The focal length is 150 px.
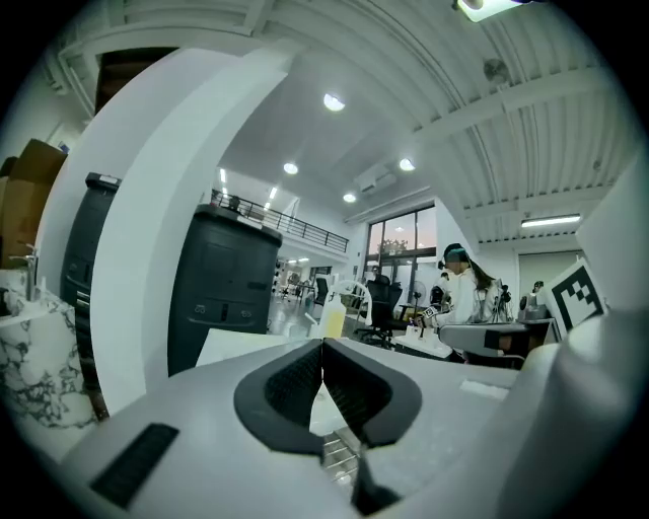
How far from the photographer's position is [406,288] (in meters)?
4.967

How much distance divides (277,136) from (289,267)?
4.986 metres

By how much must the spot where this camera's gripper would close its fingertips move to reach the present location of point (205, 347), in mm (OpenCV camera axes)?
(-394, 227, 275)

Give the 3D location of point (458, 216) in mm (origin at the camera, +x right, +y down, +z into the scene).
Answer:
(2585, -864, 2317)

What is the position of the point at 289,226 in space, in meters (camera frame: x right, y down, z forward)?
(-1.513, -1.527, 6.524)

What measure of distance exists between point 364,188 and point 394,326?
4981mm

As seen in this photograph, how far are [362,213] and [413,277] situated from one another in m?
3.510

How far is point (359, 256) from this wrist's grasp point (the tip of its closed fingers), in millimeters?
7084

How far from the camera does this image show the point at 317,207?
705.4cm

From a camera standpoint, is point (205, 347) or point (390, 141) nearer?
point (205, 347)

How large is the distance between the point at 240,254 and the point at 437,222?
5.821 meters

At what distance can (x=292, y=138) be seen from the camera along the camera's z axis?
3915mm

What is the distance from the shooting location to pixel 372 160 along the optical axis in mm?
4160

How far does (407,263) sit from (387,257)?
3.083 ft

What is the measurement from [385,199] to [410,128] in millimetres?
4742

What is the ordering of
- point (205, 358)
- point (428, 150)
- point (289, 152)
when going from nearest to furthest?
point (205, 358) → point (428, 150) → point (289, 152)

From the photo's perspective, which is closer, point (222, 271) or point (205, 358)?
point (205, 358)

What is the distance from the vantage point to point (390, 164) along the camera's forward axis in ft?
13.249

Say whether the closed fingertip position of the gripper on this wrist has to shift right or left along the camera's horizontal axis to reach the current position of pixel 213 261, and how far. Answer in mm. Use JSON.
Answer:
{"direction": "left", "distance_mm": 526}

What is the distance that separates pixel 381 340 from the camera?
2.138 meters

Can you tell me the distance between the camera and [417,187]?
4444mm

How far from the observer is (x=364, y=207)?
6461 millimetres

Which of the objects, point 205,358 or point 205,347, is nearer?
point 205,358

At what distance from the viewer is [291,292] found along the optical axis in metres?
5.876

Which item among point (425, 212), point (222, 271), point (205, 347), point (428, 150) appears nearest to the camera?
point (205, 347)

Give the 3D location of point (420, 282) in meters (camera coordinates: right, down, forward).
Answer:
(3.056, 0.669, 4.377)

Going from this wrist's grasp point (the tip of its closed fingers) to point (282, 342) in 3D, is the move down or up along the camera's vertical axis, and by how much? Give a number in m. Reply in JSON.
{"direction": "down", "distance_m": 0.305}
